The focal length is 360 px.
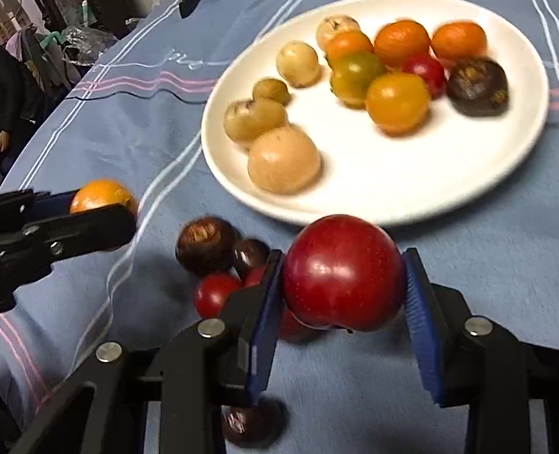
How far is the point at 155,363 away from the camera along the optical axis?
80 millimetres

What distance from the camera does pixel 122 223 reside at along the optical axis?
14.9 cm

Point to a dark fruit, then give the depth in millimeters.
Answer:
(252, 424), 151 millimeters

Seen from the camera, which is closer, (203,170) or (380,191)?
(380,191)

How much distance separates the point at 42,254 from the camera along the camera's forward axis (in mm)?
121

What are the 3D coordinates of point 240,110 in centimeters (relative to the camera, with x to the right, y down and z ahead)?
(-2.8, -7.6, 22.9)

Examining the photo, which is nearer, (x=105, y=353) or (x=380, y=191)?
(x=105, y=353)

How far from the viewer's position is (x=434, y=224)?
0.184 metres

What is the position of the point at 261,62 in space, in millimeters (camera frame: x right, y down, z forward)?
(-21, -149, 305)

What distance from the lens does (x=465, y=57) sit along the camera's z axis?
0.209 meters

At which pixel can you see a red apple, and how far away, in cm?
[343, 281], 9.8 cm

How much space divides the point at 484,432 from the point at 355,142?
0.697 feet

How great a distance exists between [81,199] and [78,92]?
1.521 feet

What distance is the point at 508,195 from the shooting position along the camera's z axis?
0.569 feet

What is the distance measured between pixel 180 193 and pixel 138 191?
0.048 m

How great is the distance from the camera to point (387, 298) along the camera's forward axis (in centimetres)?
9.9

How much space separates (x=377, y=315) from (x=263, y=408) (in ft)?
0.298

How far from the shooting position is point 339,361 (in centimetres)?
17.0

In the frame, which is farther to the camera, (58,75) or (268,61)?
(58,75)
